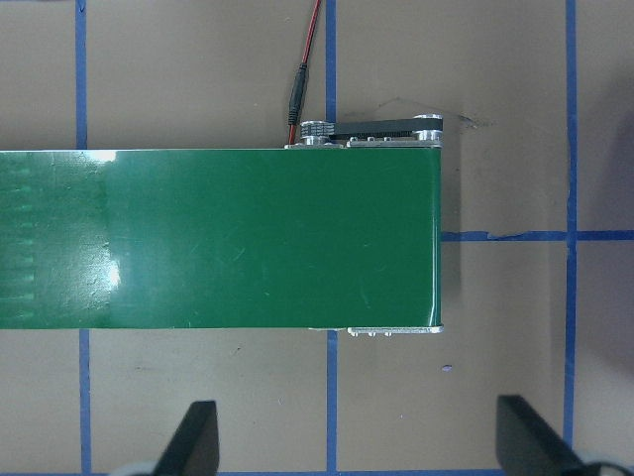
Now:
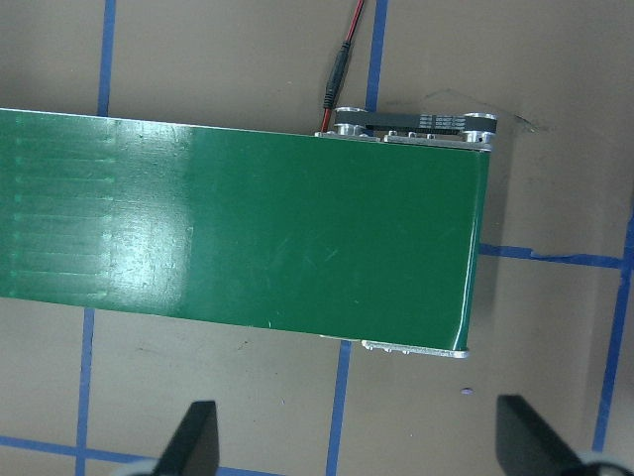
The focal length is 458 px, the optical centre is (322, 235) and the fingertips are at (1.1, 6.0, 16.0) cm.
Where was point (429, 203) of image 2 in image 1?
[392, 198]
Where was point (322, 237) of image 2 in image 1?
[295, 237]
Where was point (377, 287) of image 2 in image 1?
[354, 277]
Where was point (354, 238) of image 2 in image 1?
[326, 236]
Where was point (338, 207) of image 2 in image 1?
[310, 210]
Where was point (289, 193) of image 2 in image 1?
[264, 202]
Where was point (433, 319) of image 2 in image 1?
[408, 301]
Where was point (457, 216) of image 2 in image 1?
[417, 208]
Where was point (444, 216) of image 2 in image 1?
[406, 208]
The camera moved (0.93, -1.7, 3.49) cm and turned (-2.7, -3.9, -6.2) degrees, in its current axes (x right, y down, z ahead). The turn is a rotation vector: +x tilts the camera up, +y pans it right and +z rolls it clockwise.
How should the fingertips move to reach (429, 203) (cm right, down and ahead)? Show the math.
In image 1: (392, 198)
Lens distortion: small
With the camera's turn undone = (392, 198) rotated by (2.7, 3.9, 6.2) degrees = (429, 185)
Disparity in y = 185 - 203 = -18 px
Pixels from centre = 185 - 235 = -50 px
Depth = (focal length * move down - pixels from centre * move ahead) / disparity = (458 * (-1.7) - (-50) * 3.49) / (-18) = (-778.6 - (-174.5)) / (-18) = -604.1 / (-18) = 33.6 cm
Right of the camera = (x - centre x) * depth / focal length = (429 - 322) * 33.6 / 458 = 7.8 cm
Down from the camera = (y - centre y) * depth / focal length = (203 - 235) * 33.6 / 458 = -2.3 cm
Offset = (right, down, depth) - fingertips = (7.8, -2.3, 33.6) - (1.1, 6.0, 16.0) = (6.7, -8.3, 17.6) cm
Between the fingers? no
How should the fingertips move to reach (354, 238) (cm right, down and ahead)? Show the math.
In image 1: (326, 236)
Lens distortion: small
With the camera's turn undone = (326, 236) rotated by (2.7, 3.9, 6.2) degrees = (358, 217)
Disparity in y = 217 - 238 = -21 px
Pixels from centre = 217 - 235 = -18 px
Depth = (focal length * move down - pixels from centre * move ahead) / disparity = (458 * (-1.7) - (-18) * 3.49) / (-21) = (-778.6 - (-62.82)) / (-21) = -715.78 / (-21) = 34.1 cm
Right of the camera = (x - centre x) * depth / focal length = (354 - 322) * 34.1 / 458 = 2.4 cm
Down from the camera = (y - centre y) * depth / focal length = (238 - 235) * 34.1 / 458 = 0.2 cm
Offset = (right, down, depth) - fingertips = (2.4, 0.2, 34.1) - (1.1, 6.0, 16.0) = (1.3, -5.8, 18.1) cm
Between the fingers? no
